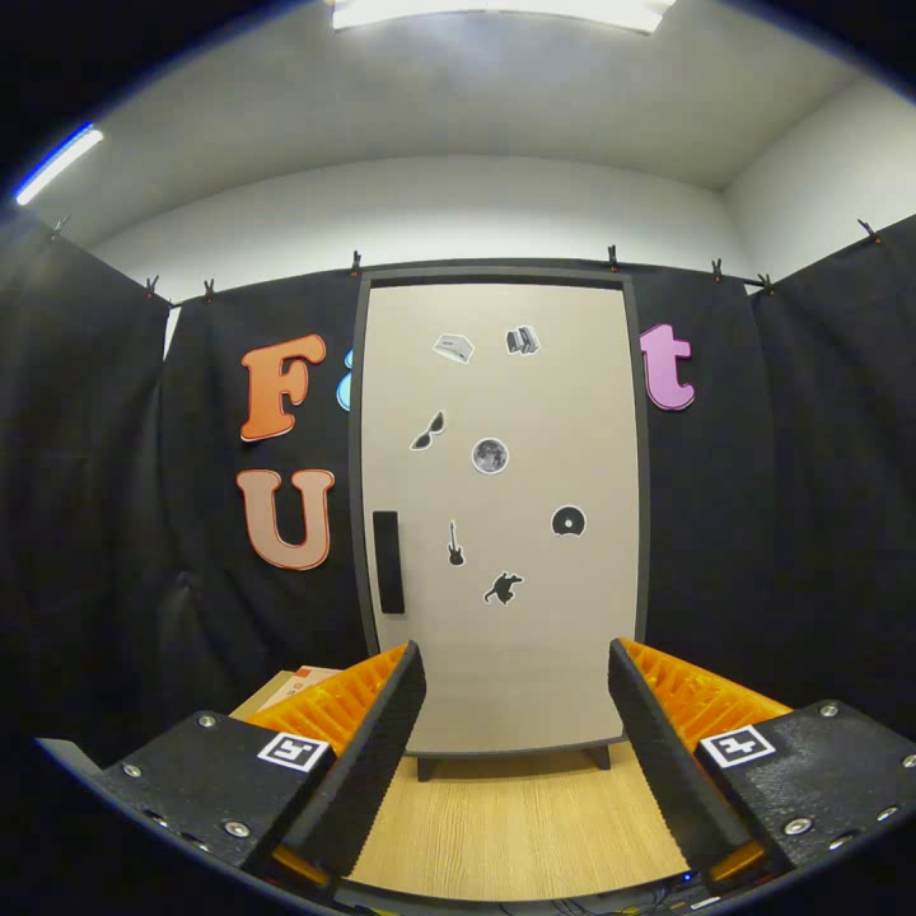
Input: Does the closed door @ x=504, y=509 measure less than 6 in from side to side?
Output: no
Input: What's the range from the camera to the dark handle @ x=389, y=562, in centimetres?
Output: 48.8 cm
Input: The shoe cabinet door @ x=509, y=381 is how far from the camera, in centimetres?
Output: 53.2 cm
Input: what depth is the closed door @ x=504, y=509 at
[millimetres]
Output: 525 mm
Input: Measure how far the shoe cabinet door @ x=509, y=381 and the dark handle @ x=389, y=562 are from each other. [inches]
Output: 12.1 in
